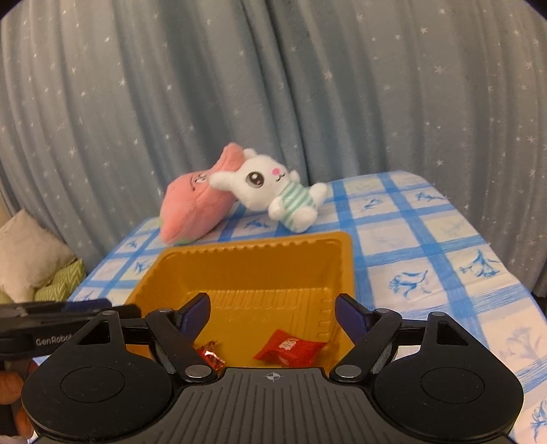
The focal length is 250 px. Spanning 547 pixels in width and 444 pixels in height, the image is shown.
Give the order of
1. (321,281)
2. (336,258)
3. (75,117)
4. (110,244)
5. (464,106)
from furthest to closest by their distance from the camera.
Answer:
(110,244)
(75,117)
(464,106)
(321,281)
(336,258)

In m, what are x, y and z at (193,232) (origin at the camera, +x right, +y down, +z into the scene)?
(-0.149, -0.007, 0.464)

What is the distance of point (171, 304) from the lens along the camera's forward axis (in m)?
0.335

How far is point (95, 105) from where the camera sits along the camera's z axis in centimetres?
58.7

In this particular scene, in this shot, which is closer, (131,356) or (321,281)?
(131,356)

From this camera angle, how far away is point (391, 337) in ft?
0.235

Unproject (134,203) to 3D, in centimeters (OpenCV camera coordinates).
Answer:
(-47.1, -11.2, 77.6)

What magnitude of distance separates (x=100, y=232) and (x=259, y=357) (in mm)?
928

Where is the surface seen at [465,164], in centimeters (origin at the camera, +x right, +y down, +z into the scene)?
(53.7, -19.9, 54.5)

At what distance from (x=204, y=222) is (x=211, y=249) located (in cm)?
15.5

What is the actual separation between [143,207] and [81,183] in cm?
28.4

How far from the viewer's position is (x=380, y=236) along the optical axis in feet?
1.211

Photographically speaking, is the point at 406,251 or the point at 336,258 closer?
the point at 336,258

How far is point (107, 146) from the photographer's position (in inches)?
26.18

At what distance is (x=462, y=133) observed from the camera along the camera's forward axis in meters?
0.501

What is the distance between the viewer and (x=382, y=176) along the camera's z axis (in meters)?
0.567

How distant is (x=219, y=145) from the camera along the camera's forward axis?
0.707m

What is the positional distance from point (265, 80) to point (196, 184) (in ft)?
0.993

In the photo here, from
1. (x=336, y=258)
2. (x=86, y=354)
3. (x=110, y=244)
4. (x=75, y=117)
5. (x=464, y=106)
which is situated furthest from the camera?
(x=110, y=244)

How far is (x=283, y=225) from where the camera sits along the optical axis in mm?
479

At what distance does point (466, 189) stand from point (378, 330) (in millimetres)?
749

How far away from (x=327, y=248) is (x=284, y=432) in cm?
25.4
